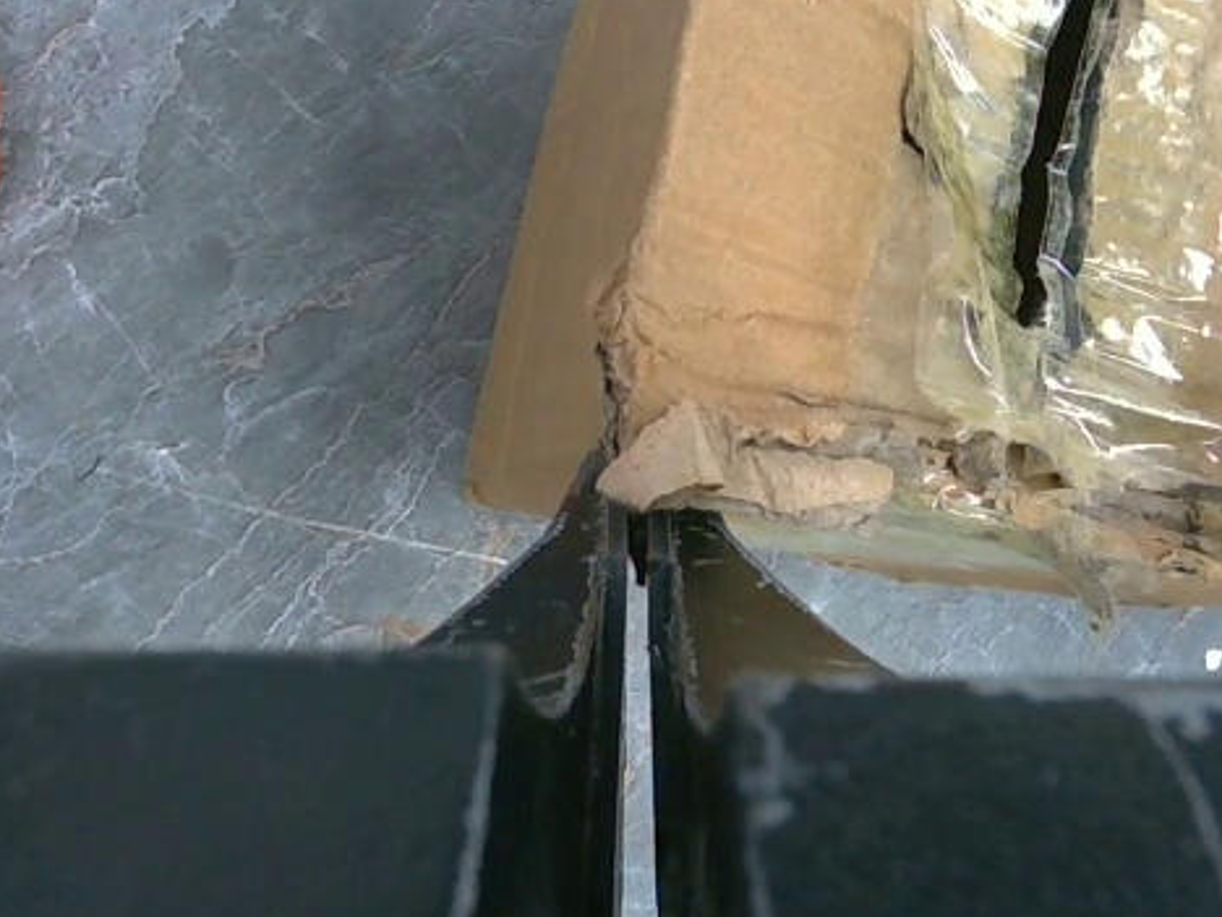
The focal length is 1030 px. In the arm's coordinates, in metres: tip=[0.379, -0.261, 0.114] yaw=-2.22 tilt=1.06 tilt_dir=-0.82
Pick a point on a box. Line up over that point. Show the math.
Box: pixel (776, 257)
Spot straight below the gripper: (639, 478)
Gap right in the picture: about 0.009 m
Gap up in the picture: about 0.027 m
Picture right, in the arm's axes = (cos(yaw), sin(yaw)) = (cos(-2.22), sin(-2.22)) = (-0.605, -0.797)
Picture up, in the arm's axes = (-sin(yaw), cos(yaw)) = (0.797, -0.605)
Move = gap right * picture right + gap up * picture up = 0.009 * (-0.605, -0.797) + 0.027 * (0.797, -0.605) = (0.016, -0.024) m
Target = tip + move = (0.379, -0.261) + (0.016, -0.024) = (0.395, -0.285) m
Distance to move = sqrt(0.016^2 + (-0.024)^2) = 0.029 m
Lined up already (within 0.02 m)? 0.029 >= 0.02, so no
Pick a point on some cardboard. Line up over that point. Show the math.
Cardboard: pixel (724, 252)
Spot straight below the gripper: (639, 478)
Gap right in the picture: about 0.001 m
Gap up in the picture: about 0.026 m
Picture right, in the arm's axes = (cos(yaw), sin(yaw)) = (cos(-2.22), sin(-2.22)) = (-0.605, -0.797)
Picture up, in the arm's axes = (-sin(yaw), cos(yaw)) = (0.797, -0.605)
Move = gap right * picture right + gap up * picture up = 0.001 * (-0.605, -0.797) + 0.026 * (0.797, -0.605) = (0.020, -0.017) m
Target = tip + move = (0.379, -0.261) + (0.020, -0.017) = (0.399, -0.278) m
Distance to move = sqrt(0.020^2 + (-0.017)^2) = 0.026 m
Lined up already (within 0.02 m)? 0.026 >= 0.02, so no
